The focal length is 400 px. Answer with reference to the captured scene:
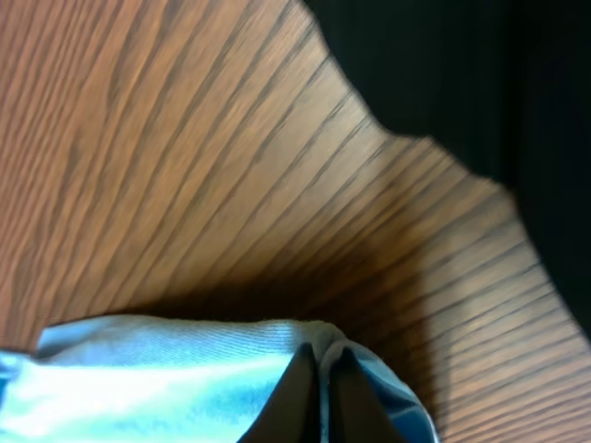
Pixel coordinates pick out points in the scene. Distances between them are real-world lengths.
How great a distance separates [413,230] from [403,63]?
0.06 metres

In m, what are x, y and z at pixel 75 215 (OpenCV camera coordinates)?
(-0.105, -0.003, 0.198)

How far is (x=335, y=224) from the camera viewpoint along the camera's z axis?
146 mm

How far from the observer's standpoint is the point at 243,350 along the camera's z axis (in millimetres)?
161

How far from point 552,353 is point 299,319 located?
0.10 metres

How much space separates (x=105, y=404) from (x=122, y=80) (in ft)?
0.61

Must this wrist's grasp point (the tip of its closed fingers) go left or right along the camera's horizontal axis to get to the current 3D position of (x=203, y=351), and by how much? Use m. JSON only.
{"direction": "left", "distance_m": 0.046}

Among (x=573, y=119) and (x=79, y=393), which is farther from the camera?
(x=79, y=393)

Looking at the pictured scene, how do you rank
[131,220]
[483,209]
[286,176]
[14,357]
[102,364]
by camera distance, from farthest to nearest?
[14,357] > [102,364] > [131,220] > [286,176] > [483,209]

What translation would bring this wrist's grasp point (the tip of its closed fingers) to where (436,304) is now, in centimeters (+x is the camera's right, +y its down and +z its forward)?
(4.6, -0.4, 5.0)

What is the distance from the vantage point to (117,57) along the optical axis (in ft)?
0.49

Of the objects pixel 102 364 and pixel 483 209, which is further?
pixel 102 364

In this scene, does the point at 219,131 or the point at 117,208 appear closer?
the point at 219,131

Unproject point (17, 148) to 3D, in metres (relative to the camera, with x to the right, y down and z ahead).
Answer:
(-0.128, -0.034, 0.192)

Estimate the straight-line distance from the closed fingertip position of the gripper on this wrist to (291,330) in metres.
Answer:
0.05

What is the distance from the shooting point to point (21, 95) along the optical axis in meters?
0.18

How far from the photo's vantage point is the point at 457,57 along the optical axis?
10.0cm

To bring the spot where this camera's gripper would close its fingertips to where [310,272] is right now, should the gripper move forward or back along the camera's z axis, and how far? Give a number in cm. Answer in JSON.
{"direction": "forward", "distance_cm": 6.5}

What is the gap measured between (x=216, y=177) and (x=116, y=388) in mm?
143

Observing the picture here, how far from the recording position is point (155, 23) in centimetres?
13.9

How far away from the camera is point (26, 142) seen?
7.43 inches

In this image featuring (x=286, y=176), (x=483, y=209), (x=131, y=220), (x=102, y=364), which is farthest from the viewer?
(x=102, y=364)

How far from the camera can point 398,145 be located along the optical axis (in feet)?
0.41

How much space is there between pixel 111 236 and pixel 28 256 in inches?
2.71

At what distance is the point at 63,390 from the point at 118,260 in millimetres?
113

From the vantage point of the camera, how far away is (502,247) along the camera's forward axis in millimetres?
126

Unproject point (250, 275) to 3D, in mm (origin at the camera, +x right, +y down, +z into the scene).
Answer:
(-19, 23, 173)
